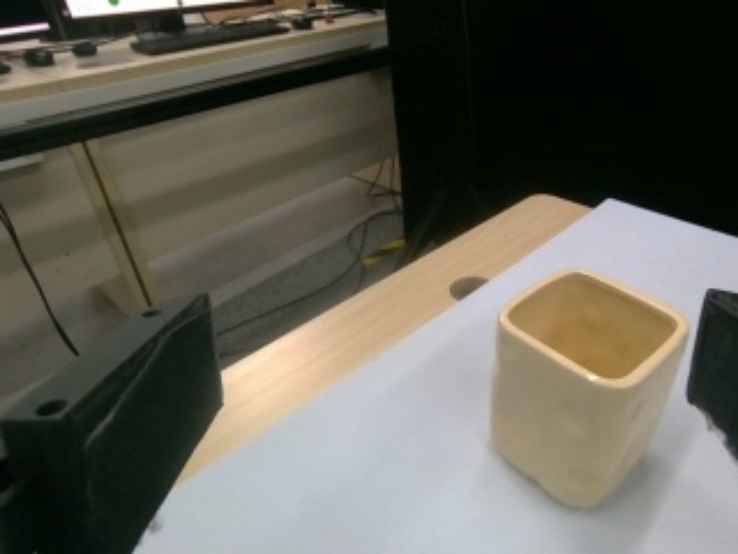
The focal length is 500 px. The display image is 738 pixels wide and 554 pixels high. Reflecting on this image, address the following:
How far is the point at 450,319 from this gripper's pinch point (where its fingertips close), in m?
0.339

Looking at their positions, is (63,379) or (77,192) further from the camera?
(77,192)

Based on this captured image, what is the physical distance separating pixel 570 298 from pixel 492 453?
0.115 m

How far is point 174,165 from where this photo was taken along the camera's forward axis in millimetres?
1385

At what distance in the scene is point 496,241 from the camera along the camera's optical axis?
1.931 feet

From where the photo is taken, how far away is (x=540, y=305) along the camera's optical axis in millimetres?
300

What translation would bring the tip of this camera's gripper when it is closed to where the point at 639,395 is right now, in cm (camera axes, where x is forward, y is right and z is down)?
(11.9, 11.3, 5.0)

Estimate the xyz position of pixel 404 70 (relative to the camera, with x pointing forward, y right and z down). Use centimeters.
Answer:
(128.3, 9.4, -53.1)

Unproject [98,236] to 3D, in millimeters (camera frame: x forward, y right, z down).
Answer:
(1307, -679, -102)

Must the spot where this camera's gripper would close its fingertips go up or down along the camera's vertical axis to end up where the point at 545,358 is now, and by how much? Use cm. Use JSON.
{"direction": "down", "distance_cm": 3.4}

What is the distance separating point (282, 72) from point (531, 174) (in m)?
0.683

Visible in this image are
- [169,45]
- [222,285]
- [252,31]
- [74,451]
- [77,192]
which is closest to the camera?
[74,451]

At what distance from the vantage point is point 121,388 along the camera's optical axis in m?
0.067

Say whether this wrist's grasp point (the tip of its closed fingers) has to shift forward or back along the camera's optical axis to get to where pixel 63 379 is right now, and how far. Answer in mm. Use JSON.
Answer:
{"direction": "back", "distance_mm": 47}

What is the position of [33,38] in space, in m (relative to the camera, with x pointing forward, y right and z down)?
(1.345, -0.860, -0.615)

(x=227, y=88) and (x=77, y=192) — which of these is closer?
(x=227, y=88)

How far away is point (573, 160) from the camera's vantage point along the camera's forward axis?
46.13 inches

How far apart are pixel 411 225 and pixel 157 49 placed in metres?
0.836

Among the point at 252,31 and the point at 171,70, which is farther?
the point at 252,31

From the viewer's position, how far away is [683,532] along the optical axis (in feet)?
0.890

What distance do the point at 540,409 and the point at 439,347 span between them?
156mm

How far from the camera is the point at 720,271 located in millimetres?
472

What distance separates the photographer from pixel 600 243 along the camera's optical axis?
531 millimetres

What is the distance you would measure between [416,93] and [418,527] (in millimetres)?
1221

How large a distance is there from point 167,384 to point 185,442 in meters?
0.011

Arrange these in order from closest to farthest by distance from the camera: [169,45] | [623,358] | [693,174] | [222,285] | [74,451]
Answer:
1. [74,451]
2. [623,358]
3. [693,174]
4. [169,45]
5. [222,285]

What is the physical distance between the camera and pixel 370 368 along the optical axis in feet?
1.324
